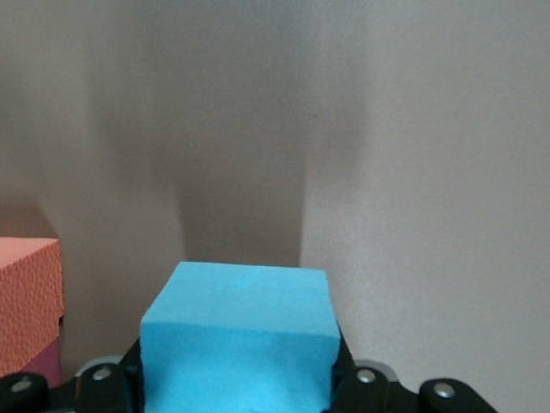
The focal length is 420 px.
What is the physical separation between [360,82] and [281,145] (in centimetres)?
5.3

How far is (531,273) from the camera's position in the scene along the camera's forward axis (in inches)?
9.14

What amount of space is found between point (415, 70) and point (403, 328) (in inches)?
5.69

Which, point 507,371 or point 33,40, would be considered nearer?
point 33,40

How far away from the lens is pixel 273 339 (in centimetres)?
12.1

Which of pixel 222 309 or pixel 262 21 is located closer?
pixel 222 309

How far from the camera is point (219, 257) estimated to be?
0.787 ft

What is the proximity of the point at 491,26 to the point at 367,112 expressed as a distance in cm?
7.4

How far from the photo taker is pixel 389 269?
236 mm

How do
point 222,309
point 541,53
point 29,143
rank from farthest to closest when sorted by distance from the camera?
point 29,143, point 541,53, point 222,309

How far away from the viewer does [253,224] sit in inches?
9.24

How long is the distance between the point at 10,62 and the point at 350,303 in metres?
0.23

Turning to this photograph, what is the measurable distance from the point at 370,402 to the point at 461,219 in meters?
0.15

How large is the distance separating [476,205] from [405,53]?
0.09 metres

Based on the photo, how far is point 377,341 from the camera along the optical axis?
0.25 meters

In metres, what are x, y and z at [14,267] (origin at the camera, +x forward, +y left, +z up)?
(0.206, 0.130, -0.030)

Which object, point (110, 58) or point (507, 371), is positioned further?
point (507, 371)

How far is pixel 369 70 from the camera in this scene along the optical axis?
0.703ft

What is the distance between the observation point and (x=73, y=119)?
0.23m

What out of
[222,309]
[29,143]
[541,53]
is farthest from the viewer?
[29,143]

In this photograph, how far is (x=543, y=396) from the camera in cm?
24.7

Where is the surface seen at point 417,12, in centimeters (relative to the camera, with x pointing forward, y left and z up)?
(20.7, -7.2, 9.8)

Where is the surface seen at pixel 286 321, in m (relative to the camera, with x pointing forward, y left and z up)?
(0.128, -0.004, -0.035)
